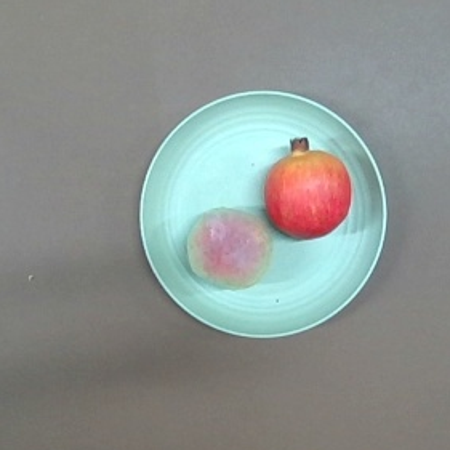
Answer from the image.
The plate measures twenty-three centimetres across.
